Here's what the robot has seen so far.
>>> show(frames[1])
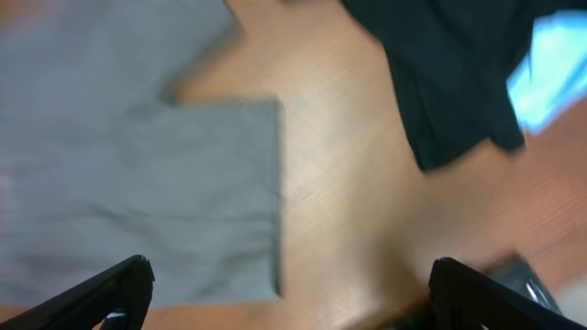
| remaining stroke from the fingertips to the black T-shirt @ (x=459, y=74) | 293 mm |
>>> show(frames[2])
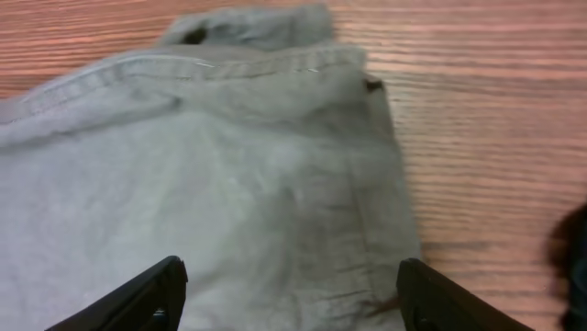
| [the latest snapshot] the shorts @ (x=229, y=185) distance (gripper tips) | 105 mm |
